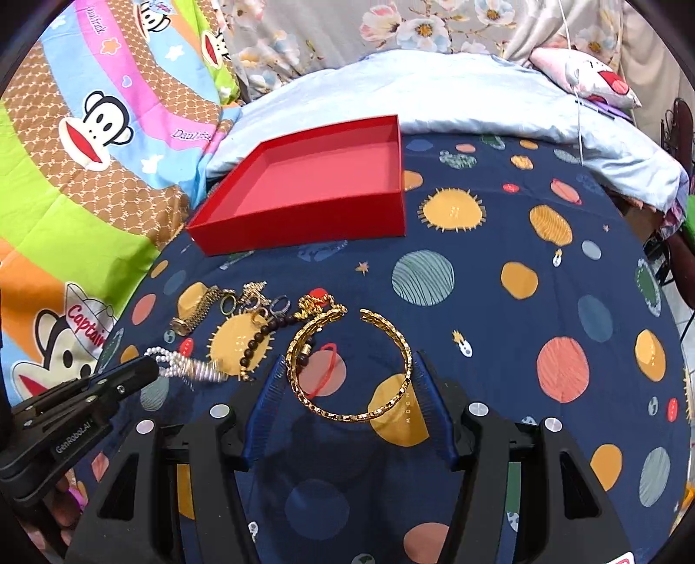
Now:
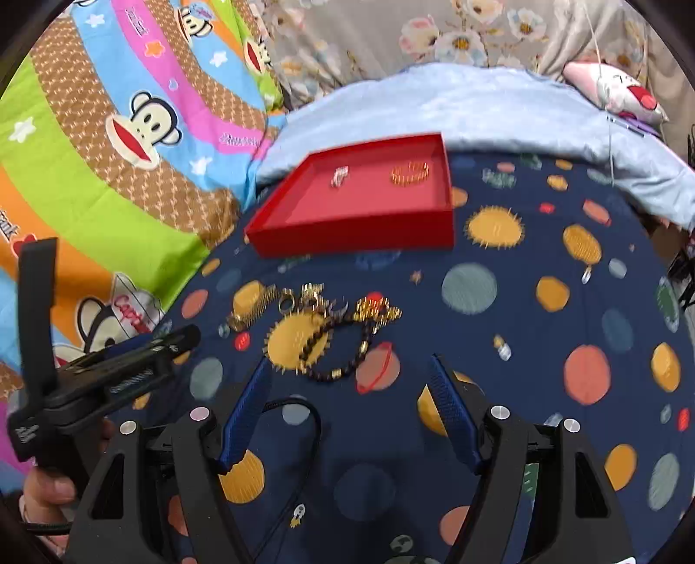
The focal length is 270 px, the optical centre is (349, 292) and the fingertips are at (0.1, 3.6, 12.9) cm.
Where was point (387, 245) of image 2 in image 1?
[334, 234]
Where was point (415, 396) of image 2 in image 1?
[364, 402]
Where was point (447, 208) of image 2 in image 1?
[397, 190]
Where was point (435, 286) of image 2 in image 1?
[385, 278]
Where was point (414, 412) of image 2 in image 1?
[365, 420]
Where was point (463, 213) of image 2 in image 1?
[417, 196]
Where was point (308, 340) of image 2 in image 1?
[249, 343]
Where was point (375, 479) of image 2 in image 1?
[328, 495]
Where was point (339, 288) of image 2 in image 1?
[280, 285]
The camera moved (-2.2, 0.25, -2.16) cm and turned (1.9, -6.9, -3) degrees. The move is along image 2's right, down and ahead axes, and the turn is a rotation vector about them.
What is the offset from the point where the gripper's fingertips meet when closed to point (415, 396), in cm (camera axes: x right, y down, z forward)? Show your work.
Match in image 1: (364, 402)
Lens distortion: too large to triangulate
Depth by eye ≈ 17.9 cm
Right of the camera ≈ 4.7 cm
Down from the camera ≈ 7.5 cm
Offset = (right, down, depth) - fingertips = (4.7, 7.5, 17.9) - (0.1, 3.6, 12.9) = (4.6, 3.9, 5.0) cm
Would the fingertips close on that exact spot? no
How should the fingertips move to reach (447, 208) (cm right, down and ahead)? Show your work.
Match in image 1: (397, 190)
Lens distortion: too large to triangulate
Depth by eye ≈ 22.3 cm
Right of the camera ≈ 8.8 cm
Down from the camera ≈ -7.6 cm
Offset = (right, down, depth) - fingertips = (8.8, -7.6, 22.3) - (0.1, 3.6, 12.9) = (8.7, -11.2, 9.4) cm
Would the fingertips close on that exact spot? no
